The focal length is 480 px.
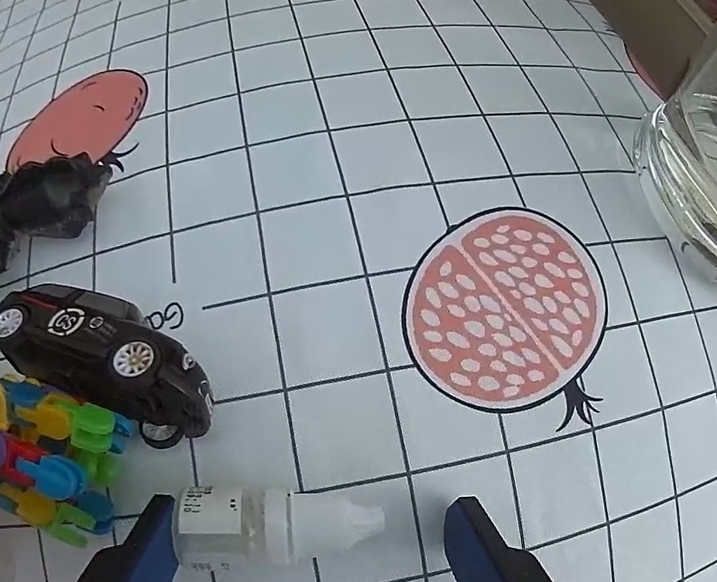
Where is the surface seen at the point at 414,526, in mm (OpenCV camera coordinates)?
(17, 66, 122)

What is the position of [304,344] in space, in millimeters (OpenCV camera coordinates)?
(-17, 17, 145)

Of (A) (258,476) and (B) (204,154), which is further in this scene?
(B) (204,154)

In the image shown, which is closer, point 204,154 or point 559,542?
point 559,542

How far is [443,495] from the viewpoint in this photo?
0.414 ft

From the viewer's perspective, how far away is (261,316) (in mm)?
148

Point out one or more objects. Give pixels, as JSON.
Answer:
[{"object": "small white dropper bottle", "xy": [269, 515]}, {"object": "black toy car", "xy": [100, 348]}]

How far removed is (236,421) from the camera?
0.13 m

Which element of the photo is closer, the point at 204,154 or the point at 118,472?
the point at 118,472

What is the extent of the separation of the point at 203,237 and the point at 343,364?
0.223 ft

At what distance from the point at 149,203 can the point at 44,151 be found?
0.253 ft

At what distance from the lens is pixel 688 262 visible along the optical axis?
0.541 ft

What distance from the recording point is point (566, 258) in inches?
6.33

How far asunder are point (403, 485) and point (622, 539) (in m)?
0.08

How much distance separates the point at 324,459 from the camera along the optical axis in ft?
0.43

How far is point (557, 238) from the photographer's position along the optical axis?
0.540ft

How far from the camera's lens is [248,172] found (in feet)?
0.57

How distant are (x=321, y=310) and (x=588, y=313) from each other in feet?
0.30
